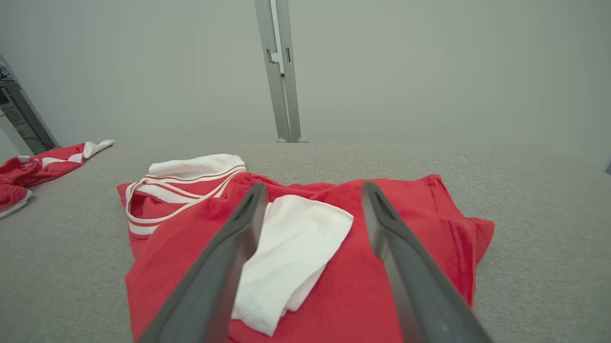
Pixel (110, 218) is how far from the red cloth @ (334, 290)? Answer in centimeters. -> My estimate is 28.9 cm.
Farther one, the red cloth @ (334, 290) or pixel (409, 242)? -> It would be the red cloth @ (334, 290).
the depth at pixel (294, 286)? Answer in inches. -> I'd say 6.1 in.
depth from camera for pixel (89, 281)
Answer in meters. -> Looks like 0.213 m.
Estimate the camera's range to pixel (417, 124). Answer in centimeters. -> Maybe 66.4 cm.
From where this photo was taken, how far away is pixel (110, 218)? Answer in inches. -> 11.2 in, roughly.
